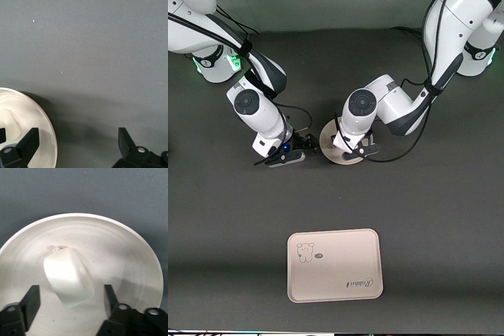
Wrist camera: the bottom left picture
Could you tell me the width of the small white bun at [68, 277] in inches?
1.6 in

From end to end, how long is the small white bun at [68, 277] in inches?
2.4 in

